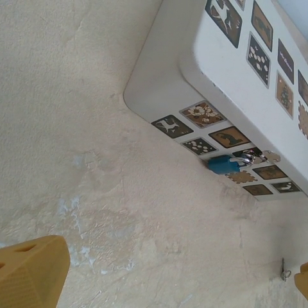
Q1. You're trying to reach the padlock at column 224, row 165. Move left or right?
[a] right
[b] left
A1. a

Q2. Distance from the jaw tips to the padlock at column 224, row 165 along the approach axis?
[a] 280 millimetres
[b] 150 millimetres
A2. b

